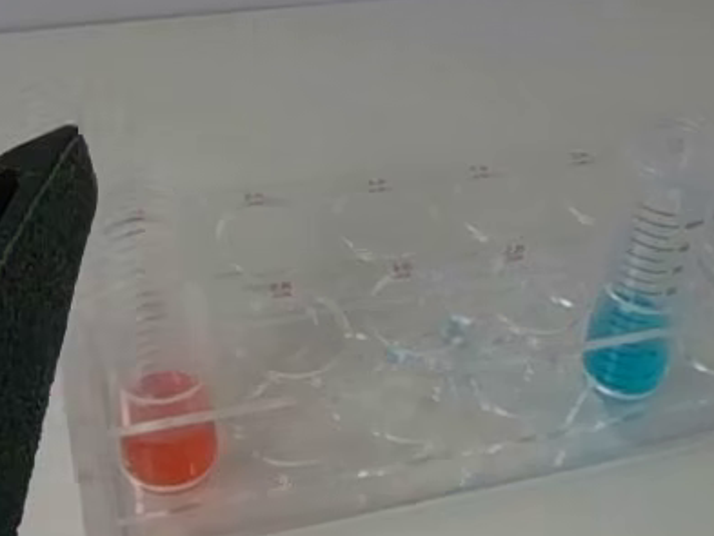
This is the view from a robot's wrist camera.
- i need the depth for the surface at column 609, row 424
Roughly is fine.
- ~41 cm
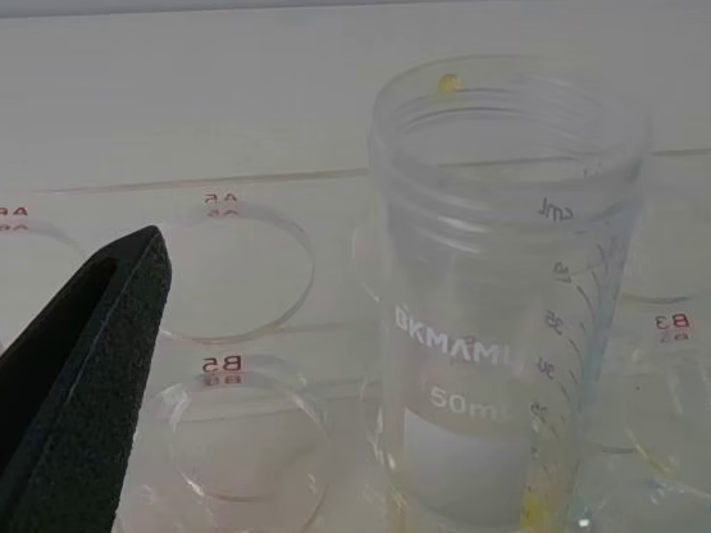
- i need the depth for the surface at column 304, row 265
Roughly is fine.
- ~23 cm
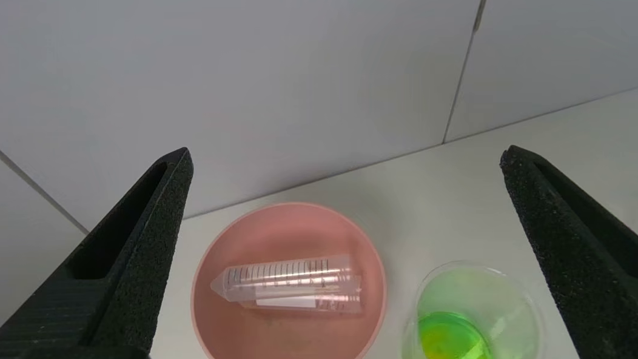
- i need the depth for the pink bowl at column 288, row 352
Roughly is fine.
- ~33 cm
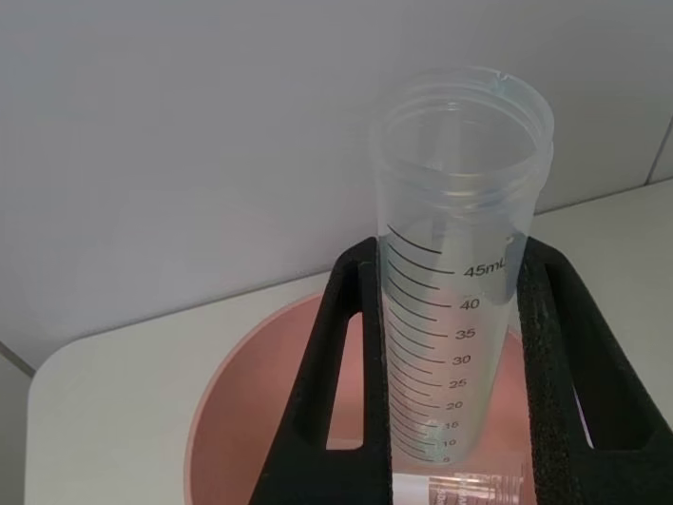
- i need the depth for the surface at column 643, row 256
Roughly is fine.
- ~36 cm
